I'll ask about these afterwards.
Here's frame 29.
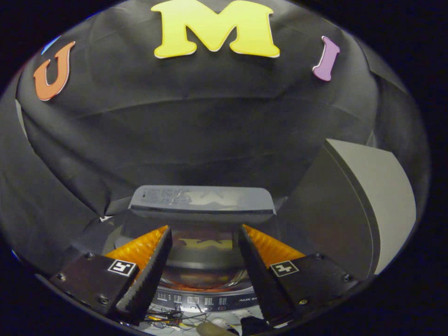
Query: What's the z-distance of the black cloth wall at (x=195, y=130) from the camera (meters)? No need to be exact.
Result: Looks like 0.53 m.
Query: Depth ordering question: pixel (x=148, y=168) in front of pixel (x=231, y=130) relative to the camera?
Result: No.
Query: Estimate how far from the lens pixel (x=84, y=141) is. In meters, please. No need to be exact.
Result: About 0.43 m from the camera.
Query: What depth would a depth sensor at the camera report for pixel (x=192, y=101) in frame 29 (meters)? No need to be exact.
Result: I'd say 0.43 m.
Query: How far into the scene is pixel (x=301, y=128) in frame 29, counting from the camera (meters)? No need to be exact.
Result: About 0.59 m.
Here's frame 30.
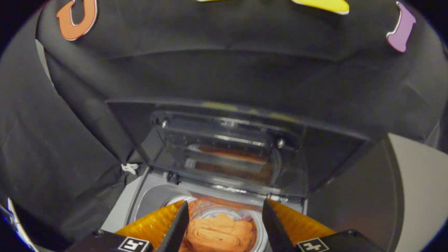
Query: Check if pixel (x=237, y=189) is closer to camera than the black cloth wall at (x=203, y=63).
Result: Yes.
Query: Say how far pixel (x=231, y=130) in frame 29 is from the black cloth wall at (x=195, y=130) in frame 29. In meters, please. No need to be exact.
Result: approx 0.13 m
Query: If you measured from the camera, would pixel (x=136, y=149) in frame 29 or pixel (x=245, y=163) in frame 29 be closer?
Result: Pixel (x=136, y=149) in frame 29 is nearer the lens.
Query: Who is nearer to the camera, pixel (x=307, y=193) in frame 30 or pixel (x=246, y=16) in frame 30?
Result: Pixel (x=307, y=193) in frame 30.
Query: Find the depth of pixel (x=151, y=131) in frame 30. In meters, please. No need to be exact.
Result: Roughly 0.24 m from the viewpoint.
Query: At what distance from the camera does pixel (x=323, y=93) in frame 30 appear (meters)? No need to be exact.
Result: Looks like 0.48 m.
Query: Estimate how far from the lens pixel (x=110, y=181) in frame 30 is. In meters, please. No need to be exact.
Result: Roughly 0.94 m.
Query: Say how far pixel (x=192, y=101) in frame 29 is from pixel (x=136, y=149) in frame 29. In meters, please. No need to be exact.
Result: Around 0.34 m.
